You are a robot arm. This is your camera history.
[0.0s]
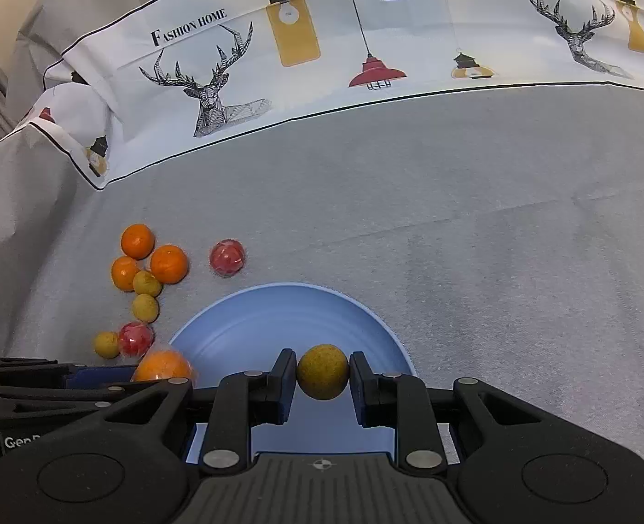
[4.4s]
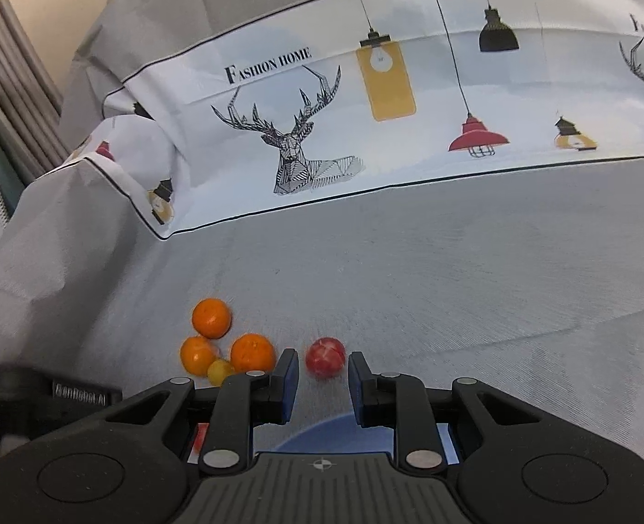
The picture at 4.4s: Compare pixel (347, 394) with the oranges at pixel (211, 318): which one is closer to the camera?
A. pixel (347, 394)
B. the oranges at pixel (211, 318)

A

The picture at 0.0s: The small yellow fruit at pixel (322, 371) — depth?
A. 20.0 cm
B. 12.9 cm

B

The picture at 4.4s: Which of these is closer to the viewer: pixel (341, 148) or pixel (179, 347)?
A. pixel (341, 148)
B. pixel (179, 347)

B

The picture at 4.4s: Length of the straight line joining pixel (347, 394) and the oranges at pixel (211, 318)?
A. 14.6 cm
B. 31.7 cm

A

